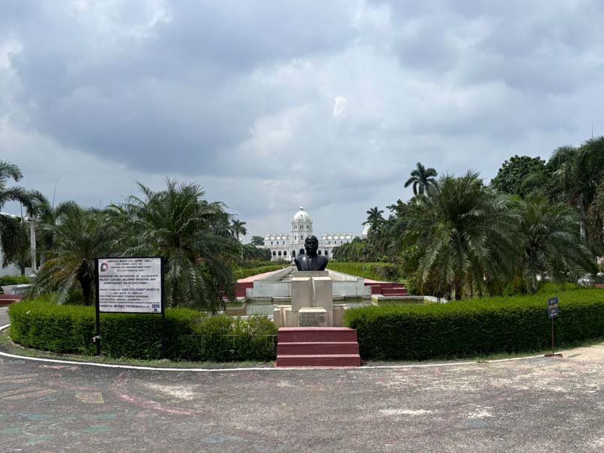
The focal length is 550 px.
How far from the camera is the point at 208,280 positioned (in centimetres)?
1460

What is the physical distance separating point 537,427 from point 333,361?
15.0 ft

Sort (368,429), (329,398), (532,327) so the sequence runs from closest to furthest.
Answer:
(368,429), (329,398), (532,327)

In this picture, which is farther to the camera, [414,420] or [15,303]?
[15,303]

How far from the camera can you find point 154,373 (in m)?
10.1

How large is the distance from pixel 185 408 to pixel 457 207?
11.2 metres

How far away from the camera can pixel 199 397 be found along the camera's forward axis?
8360 millimetres

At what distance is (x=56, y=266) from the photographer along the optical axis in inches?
637

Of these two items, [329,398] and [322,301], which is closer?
[329,398]

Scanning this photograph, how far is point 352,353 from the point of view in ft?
36.0

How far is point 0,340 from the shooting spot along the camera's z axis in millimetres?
13818

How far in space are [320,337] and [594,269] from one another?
41.5 ft

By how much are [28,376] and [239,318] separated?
4166mm

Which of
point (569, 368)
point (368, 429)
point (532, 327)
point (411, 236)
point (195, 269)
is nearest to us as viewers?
point (368, 429)

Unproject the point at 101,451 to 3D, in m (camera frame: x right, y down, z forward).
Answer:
(-2.19, 2.45, 5.94)

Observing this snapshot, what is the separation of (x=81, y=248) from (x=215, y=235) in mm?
4202

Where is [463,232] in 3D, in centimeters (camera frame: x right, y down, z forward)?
(478, 19, 1648)

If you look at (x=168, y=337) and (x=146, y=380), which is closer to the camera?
(x=146, y=380)

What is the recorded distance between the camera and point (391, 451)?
5925mm

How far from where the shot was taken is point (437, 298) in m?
21.9

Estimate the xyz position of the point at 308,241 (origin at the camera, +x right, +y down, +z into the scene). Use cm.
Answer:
(17, 40, 1477)

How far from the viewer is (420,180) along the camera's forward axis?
64.5 metres

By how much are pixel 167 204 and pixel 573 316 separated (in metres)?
10.2
